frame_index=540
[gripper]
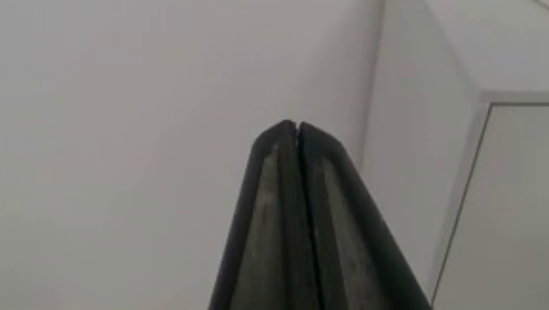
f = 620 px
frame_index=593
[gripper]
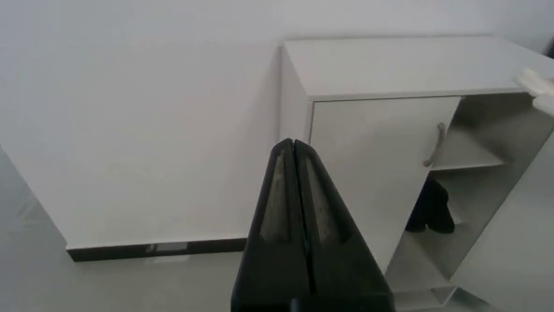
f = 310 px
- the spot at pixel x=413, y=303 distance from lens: 79.6 cm
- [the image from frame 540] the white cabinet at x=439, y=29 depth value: 40.0 cm
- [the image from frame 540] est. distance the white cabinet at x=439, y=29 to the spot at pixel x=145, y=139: 33.4 cm
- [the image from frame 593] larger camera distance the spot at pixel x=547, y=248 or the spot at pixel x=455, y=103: the spot at pixel x=547, y=248
